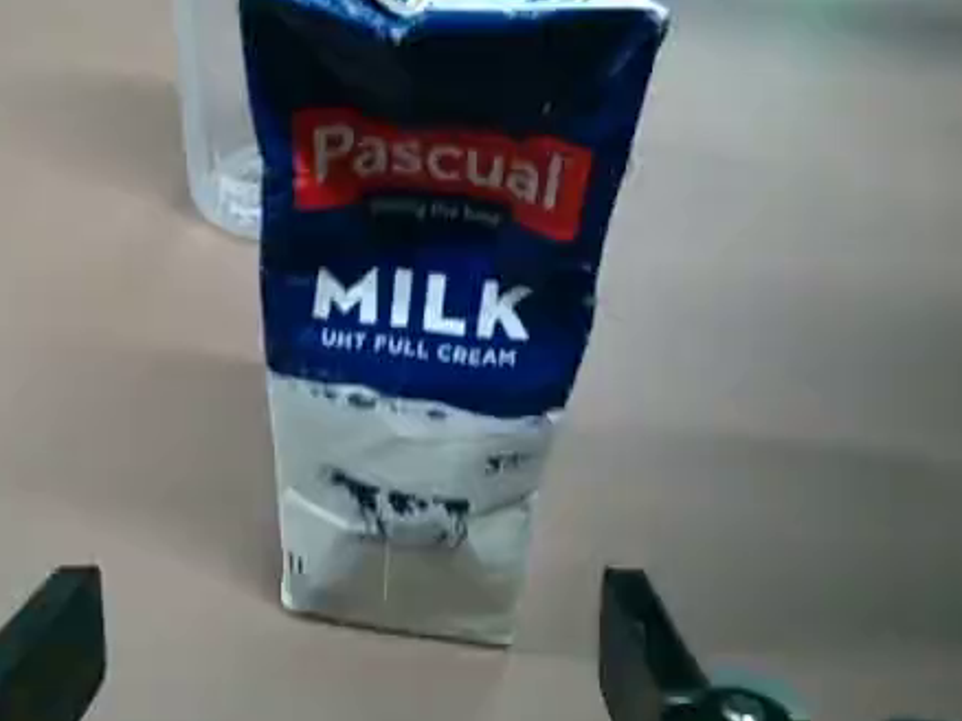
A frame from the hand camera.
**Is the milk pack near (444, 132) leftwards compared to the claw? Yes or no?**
No.

